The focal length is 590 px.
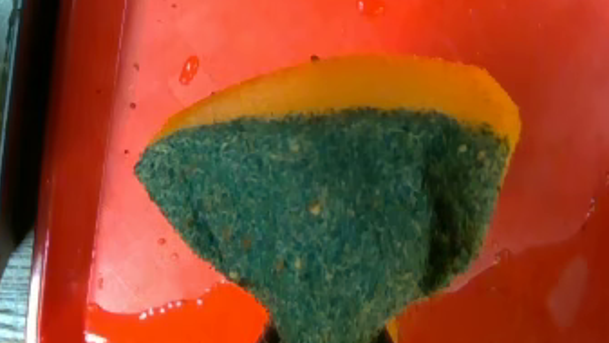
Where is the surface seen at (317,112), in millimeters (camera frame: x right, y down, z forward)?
(2, -8, 78)

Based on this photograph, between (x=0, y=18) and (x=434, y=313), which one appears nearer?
(x=0, y=18)

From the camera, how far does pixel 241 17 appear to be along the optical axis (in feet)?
0.563

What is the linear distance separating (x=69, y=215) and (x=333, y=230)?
0.420 ft

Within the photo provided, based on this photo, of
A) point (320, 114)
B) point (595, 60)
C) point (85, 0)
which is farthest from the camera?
point (595, 60)

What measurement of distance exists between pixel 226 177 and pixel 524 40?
13.7cm

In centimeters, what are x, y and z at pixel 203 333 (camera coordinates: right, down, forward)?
(-3.3, 5.3, 19.8)

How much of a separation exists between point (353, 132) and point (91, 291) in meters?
0.144

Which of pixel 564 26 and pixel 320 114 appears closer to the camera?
pixel 320 114

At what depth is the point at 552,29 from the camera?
0.594ft

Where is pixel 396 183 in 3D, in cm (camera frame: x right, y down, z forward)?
(1.2, 0.1, 7.5)

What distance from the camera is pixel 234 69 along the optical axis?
0.176m

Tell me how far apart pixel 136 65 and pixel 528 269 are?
0.147 metres

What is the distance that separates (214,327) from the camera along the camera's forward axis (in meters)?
0.198

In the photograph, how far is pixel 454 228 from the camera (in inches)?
3.09

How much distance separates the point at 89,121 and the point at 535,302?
0.161m

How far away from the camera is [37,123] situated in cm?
17.2

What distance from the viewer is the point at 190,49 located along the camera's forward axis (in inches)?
6.81

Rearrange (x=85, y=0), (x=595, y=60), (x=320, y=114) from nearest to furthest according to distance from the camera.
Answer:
1. (x=320, y=114)
2. (x=85, y=0)
3. (x=595, y=60)

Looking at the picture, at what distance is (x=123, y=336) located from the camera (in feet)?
0.643

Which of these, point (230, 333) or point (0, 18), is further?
point (230, 333)

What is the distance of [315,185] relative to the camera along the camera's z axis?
2.95 inches
